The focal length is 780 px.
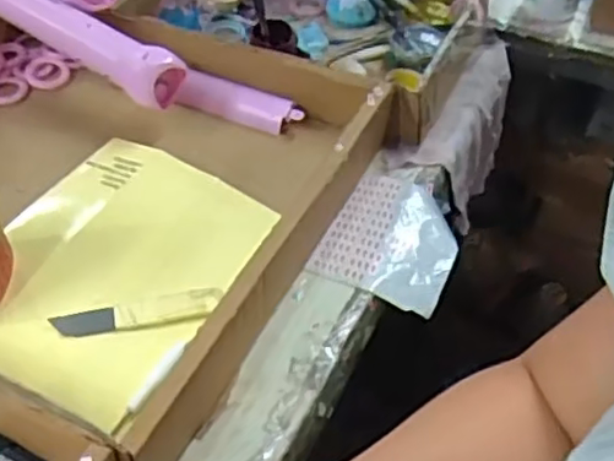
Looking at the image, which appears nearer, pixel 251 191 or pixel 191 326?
pixel 191 326

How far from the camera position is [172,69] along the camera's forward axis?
57.7cm

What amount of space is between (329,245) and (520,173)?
56.3 cm

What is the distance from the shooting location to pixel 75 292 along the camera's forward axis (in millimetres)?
483

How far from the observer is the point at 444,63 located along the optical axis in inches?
24.40

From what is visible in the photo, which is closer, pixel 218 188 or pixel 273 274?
pixel 273 274

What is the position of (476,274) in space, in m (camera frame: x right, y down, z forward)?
(0.214, 0.054, 1.017)

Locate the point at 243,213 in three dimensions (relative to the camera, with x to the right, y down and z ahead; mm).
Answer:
(-45, -12, 537)

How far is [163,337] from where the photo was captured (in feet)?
1.537

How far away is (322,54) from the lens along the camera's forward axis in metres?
0.682

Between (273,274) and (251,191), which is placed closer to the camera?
(273,274)

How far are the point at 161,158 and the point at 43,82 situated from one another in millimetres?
164

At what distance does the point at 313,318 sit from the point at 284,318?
0.060ft

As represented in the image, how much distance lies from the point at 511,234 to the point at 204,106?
49.4 cm

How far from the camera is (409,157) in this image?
1.984ft

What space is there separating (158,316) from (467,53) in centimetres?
33.8

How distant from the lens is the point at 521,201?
39.66 inches

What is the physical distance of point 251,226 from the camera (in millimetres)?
522

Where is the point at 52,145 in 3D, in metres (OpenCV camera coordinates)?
(-0.201, -0.067, 0.594)

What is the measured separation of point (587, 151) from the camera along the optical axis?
3.082 ft

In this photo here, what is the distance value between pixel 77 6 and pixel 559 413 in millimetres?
470
